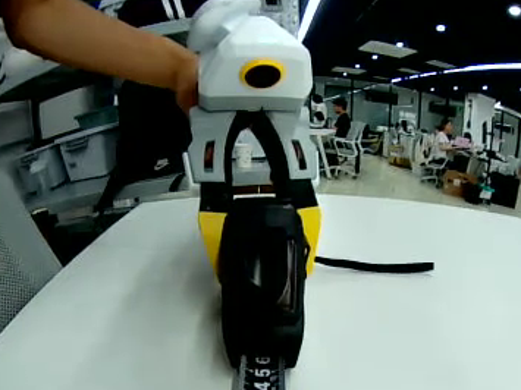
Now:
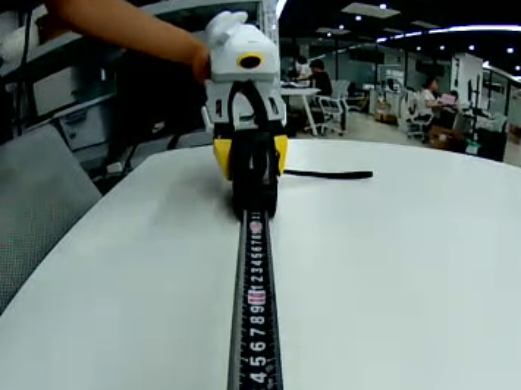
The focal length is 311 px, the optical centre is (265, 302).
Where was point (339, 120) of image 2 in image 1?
[354, 163]
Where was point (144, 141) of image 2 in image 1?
[144, 179]
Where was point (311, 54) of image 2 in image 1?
[327, 94]
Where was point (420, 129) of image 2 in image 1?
[434, 173]
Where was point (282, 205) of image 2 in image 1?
[306, 328]
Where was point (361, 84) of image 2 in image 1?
[375, 126]
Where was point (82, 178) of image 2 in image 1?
[36, 236]
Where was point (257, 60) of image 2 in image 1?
[275, 74]
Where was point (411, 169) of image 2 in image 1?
[466, 245]
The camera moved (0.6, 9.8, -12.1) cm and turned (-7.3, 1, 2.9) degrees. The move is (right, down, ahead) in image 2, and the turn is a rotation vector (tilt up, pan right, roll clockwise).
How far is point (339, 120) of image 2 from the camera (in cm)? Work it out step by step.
Same point in image 1: (354, 163)
Lens distortion: too large to triangulate
Depth ≈ 419.0 cm
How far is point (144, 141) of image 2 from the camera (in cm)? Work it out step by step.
Same point in image 1: (144, 179)
Lens distortion: too large to triangulate
Depth ≈ 102.3 cm
